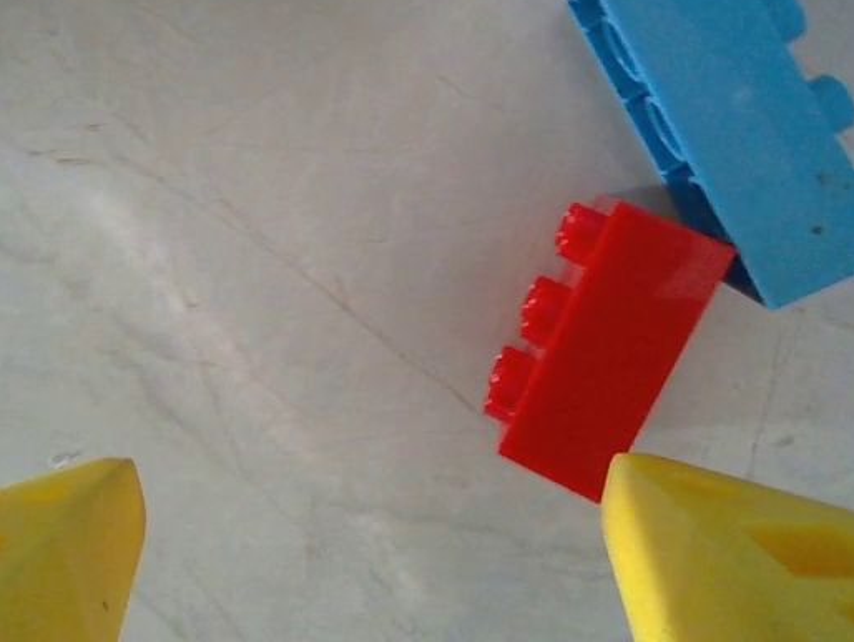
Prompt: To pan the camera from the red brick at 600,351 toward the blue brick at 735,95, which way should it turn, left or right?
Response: right

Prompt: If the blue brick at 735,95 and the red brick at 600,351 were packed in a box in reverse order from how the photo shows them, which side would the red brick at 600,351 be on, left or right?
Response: right

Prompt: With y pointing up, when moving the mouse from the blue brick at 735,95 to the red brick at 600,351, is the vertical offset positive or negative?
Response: negative

